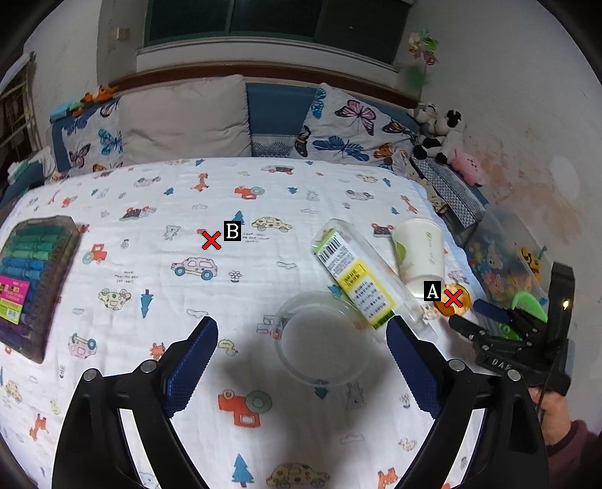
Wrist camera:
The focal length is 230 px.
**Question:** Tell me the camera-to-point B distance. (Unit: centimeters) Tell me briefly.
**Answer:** 26.7 cm, roughly.

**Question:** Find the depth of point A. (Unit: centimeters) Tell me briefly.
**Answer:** Approximately 24.8 cm.

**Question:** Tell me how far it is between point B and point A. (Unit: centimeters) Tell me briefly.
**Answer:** That's roughly 31.4 cm.

